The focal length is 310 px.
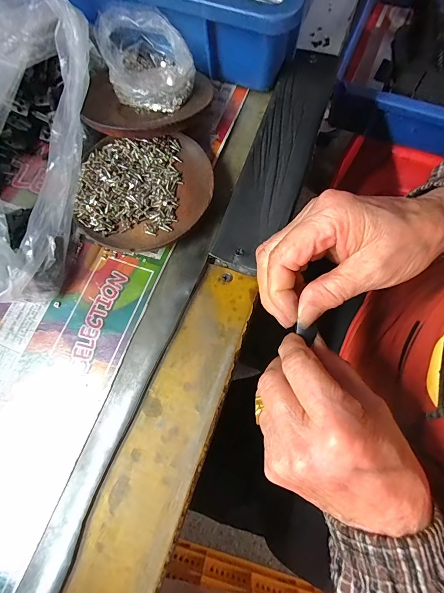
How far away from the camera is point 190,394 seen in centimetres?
22.5

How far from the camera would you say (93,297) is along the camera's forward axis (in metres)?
0.249

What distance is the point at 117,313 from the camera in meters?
0.243

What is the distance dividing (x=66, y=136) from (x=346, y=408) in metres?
0.275

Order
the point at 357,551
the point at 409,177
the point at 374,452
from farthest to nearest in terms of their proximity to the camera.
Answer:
the point at 409,177, the point at 357,551, the point at 374,452

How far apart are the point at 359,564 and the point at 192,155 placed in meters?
0.297

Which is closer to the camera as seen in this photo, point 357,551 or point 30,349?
point 357,551

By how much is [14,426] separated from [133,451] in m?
0.088

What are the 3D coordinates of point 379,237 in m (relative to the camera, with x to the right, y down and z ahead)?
(0.088, -0.033, 0.175)

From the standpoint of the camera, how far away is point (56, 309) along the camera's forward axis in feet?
0.818

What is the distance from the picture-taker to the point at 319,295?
0.190 m

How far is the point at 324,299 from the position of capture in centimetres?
19.0

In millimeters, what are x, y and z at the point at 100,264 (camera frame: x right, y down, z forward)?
(-99, -26, 258)

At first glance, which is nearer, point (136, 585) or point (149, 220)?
point (136, 585)

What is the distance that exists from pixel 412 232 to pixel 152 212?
0.186m

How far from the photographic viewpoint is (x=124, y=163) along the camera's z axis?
26.5 centimetres

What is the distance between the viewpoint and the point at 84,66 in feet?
0.873

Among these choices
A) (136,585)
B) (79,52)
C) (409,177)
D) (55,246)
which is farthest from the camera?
(409,177)

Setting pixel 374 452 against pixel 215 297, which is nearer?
pixel 374 452

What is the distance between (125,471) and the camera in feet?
0.699

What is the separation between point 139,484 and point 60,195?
0.700ft

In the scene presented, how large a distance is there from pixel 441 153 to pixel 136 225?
41.7 centimetres

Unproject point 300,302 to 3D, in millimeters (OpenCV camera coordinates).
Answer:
(49, 3, 195)
